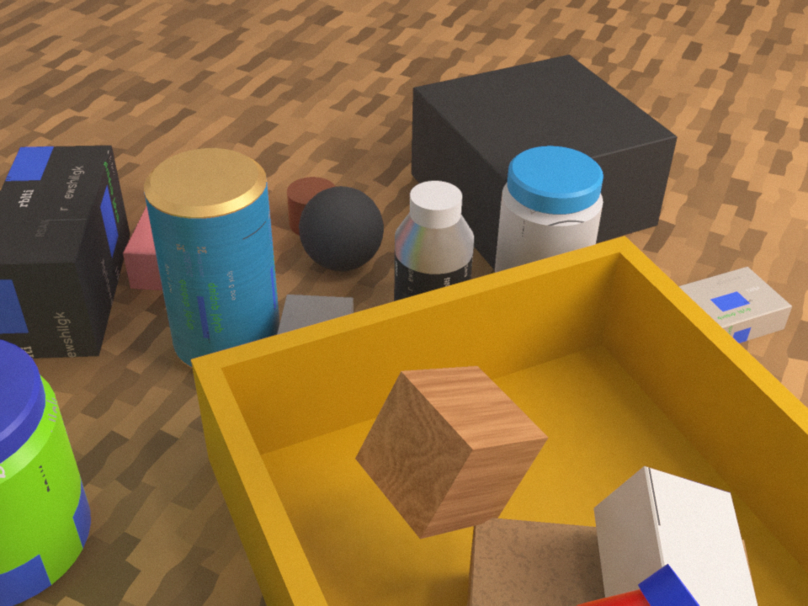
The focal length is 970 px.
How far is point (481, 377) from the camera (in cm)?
44.6
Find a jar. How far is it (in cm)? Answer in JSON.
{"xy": [548, 205], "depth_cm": 56.2}
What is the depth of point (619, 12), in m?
0.993
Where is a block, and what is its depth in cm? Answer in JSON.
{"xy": [449, 449], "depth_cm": 39.9}
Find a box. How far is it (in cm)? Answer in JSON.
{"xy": [534, 114], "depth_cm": 67.6}
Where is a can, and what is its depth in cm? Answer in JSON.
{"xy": [213, 250], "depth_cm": 51.7}
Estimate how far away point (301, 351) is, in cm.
49.5
